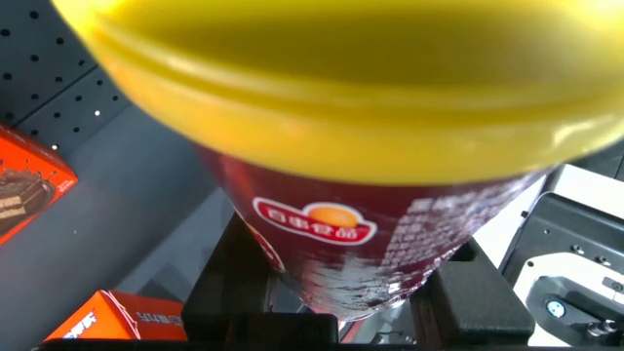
Measured from the camera, point <100, 189> is 31 cm away.
In this image, the depth of point <96, 146> is roughly 33 cm.
Comparing how far point <541, 214> and point <142, 155> are from the camera, the nearer is point <142, 155>.
Point <114, 214> sits 30 cm from the camera.
Looking through the camera, point <540, 264> is about 36 cm away.
The distance separating point <541, 214> and point <114, 214> is roughly 48 cm.
